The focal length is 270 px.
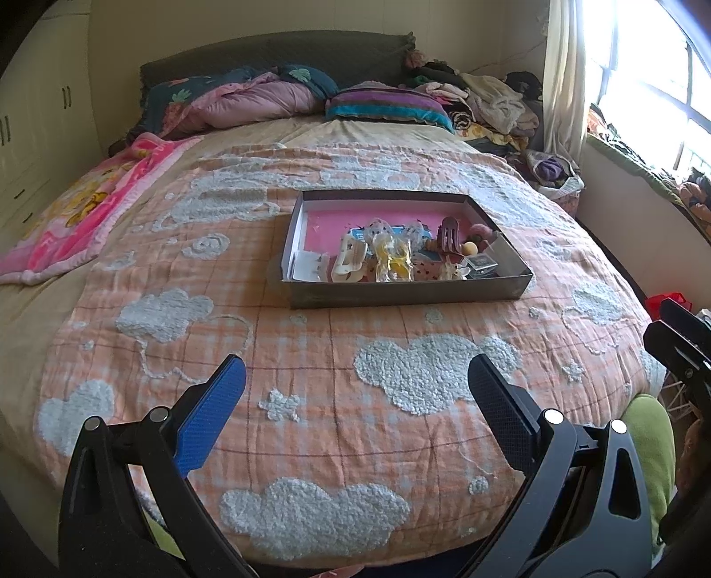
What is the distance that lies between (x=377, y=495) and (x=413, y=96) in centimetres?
143.7

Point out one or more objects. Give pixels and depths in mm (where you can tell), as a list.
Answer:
- shallow grey box [400, 296]: 291 mm
- duvet [267, 100]: 1047 mm
- pink blanket [80, 214]
- small clear case [482, 263]

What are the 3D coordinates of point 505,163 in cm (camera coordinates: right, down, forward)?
(49.0, -39.3, 73.7)

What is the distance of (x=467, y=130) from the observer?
4.701 feet

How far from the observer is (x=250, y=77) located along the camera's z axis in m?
1.02

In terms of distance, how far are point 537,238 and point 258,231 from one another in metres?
0.49

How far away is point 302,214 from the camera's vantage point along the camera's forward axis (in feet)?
1.41

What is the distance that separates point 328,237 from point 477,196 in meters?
0.37

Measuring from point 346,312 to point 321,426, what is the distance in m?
0.12

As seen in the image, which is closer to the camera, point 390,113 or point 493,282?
point 493,282

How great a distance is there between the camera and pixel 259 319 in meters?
0.28

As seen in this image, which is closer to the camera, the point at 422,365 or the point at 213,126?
the point at 422,365

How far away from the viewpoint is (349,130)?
943 millimetres

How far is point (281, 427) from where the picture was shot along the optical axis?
0.663ft

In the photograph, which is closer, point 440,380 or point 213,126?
point 440,380

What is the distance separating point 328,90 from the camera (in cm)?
112.3

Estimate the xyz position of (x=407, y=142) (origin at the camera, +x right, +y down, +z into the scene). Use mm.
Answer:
(183, -492, 855)

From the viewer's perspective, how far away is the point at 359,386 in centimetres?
23.5
